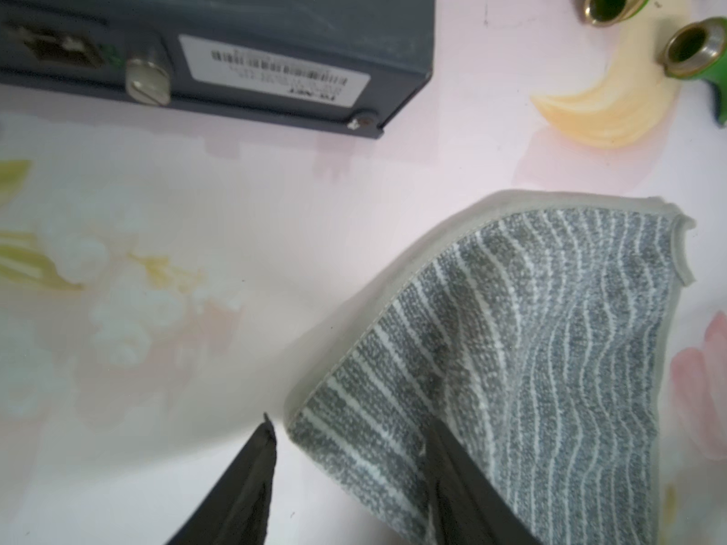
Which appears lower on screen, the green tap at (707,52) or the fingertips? the fingertips
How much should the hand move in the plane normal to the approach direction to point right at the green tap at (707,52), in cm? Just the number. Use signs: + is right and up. 17.9, 10.9
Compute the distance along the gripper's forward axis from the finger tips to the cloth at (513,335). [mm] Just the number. 42
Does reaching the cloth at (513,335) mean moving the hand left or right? right
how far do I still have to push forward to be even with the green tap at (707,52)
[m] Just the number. 0.120
